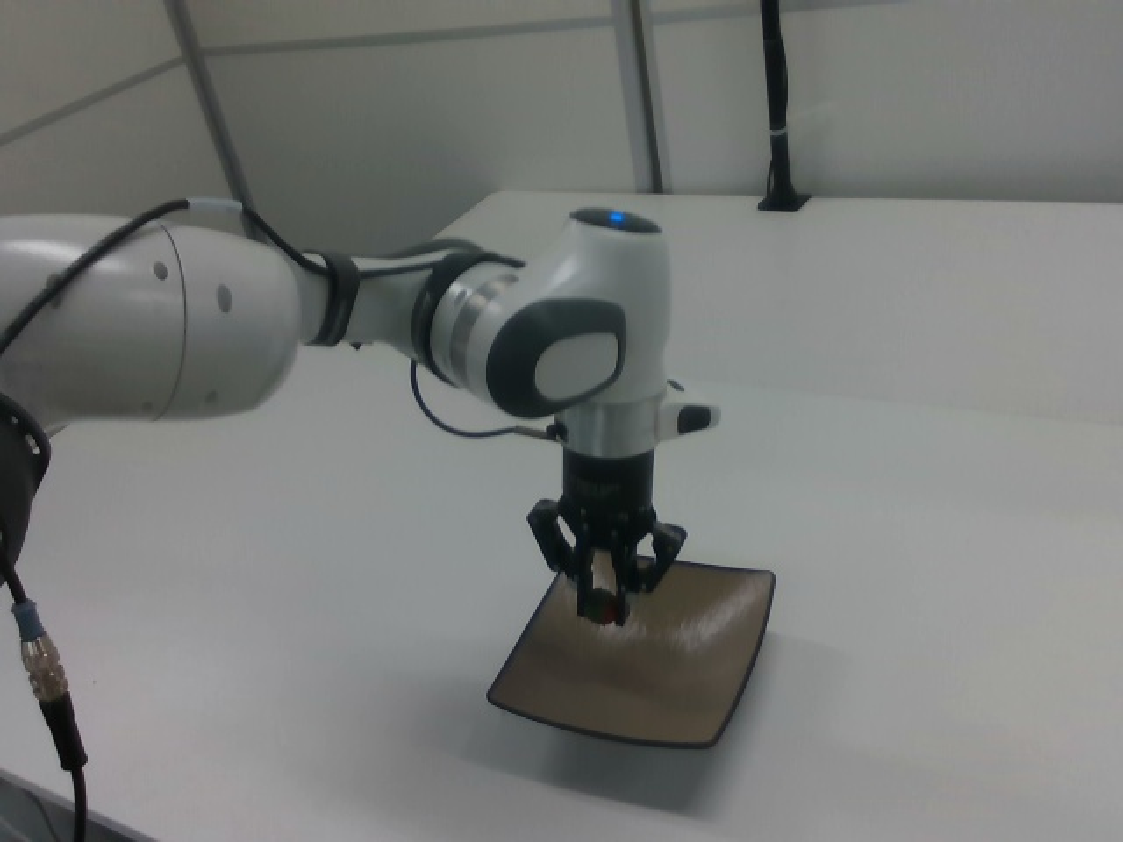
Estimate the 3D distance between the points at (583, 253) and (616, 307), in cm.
4.5
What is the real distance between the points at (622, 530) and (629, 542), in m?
0.015
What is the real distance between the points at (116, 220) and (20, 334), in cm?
8.6
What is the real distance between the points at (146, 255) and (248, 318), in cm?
5.9
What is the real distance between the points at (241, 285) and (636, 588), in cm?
45.9
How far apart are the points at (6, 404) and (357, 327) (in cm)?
29.4
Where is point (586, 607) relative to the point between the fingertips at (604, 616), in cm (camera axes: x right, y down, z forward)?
-1.5, -0.8, -0.2
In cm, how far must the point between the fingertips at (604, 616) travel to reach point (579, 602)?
2.8
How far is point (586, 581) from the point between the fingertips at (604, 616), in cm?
3.8
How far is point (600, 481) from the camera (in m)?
0.829
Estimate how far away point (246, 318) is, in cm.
56.6
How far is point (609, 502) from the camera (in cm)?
83.6
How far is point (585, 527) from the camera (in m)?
0.874
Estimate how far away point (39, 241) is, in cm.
51.5
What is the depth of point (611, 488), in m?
0.831
